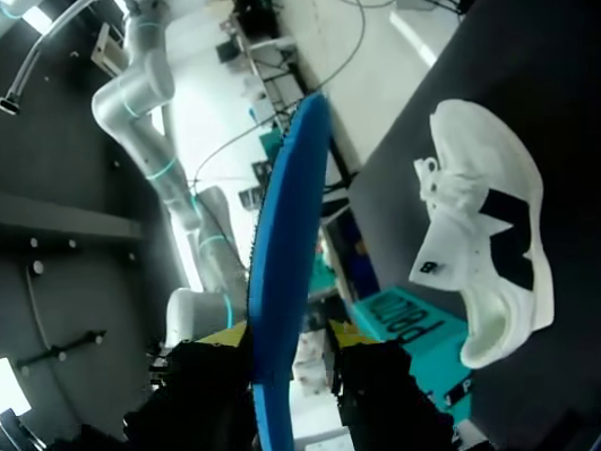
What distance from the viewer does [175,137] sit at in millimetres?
3346

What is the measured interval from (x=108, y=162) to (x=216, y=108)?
6.296 ft

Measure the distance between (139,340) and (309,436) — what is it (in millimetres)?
2637

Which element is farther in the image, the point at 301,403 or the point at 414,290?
the point at 301,403

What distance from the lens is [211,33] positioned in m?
3.259

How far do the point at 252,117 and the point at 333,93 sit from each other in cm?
116.0

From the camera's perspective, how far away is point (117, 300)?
6.902 feet

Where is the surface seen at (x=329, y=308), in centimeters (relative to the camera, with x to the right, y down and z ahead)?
(35.0, 97.1, 267.0)

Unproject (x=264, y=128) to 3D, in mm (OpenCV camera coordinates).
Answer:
(-506, -1385, 3196)

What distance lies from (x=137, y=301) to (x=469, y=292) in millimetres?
3343

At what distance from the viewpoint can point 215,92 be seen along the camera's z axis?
334.4cm

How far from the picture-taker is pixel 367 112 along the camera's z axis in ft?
6.662

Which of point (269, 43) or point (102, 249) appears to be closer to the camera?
point (102, 249)

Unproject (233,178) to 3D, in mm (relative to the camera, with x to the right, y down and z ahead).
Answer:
(-946, -674, 3274)

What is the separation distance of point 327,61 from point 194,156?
2361 mm

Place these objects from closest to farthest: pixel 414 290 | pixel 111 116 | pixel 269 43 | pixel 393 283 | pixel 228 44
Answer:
pixel 111 116
pixel 414 290
pixel 393 283
pixel 269 43
pixel 228 44

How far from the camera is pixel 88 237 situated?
174.2cm

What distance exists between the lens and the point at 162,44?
36.7cm

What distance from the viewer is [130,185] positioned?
303.6 centimetres

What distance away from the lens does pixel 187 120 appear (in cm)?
334.9

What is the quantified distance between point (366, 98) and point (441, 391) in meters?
2.197

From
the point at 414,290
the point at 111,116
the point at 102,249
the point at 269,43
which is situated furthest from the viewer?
the point at 269,43

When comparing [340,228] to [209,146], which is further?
[209,146]
